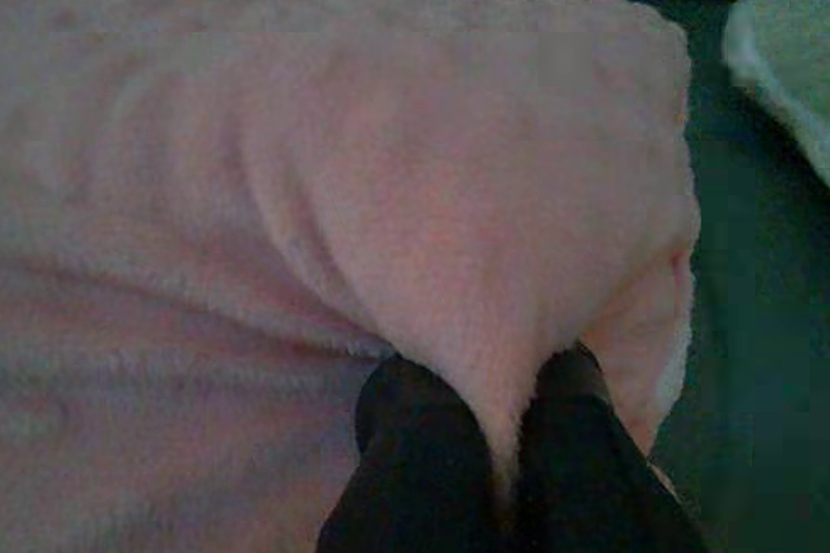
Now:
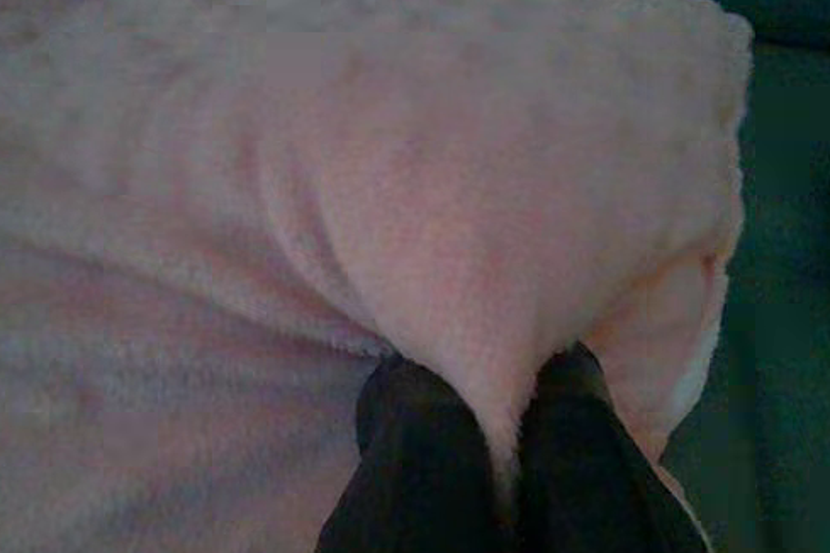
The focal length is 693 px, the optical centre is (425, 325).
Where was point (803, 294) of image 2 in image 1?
[715, 147]
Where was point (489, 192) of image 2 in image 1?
moved
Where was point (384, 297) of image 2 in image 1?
moved
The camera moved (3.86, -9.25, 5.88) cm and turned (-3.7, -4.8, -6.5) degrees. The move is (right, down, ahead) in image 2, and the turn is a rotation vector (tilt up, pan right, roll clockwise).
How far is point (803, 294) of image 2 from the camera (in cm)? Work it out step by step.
In image 1: (715, 147)
Lens distortion: small
Corrected for the turn = (715, 147) rotated by (3.7, 4.8, 6.5) degrees = (814, 130)
Shift in y = 130 - 294 = -164 px
Pixels from centre = 130 - 325 = -195 px
Depth = (focal length * move down - pixels from centre * move ahead) / shift = (693 * (-9.25) - (-195) * 5.88) / (-164) = (-6410.25 - (-1146.6)) / (-164) = -5263.65 / (-164) = 32.1 cm
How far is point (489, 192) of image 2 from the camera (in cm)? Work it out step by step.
In image 1: it moved, so can't triangulate
Depth: about 8.4 cm
